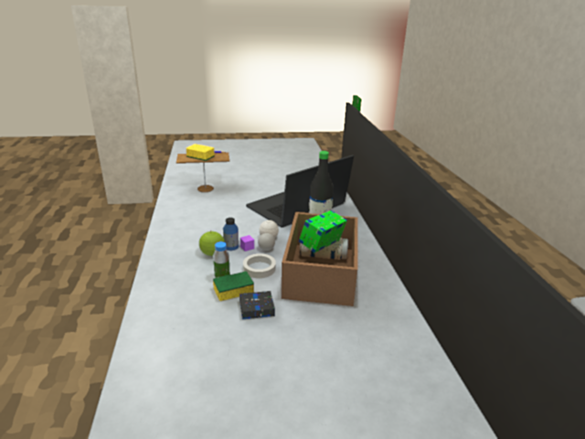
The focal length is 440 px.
Measured from the camera, is the sponge @ 200,152 farther than the box @ 257,305? Write 1 for yes and 0 for no.

1

Estimate depth: the laptop @ 301,192.

1.56 m

What's the depth to the spot at pixel 341,191?

1.72 m

How much further from the camera does the spot at pixel 345,234 appear to be than the spot at pixel 287,392?

0.49 m

The spot at pixel 274,327 or the spot at pixel 335,225, farther from camera?

the spot at pixel 335,225

Which is the more distant of the spot at pixel 249,293 and the spot at pixel 348,173?

the spot at pixel 348,173

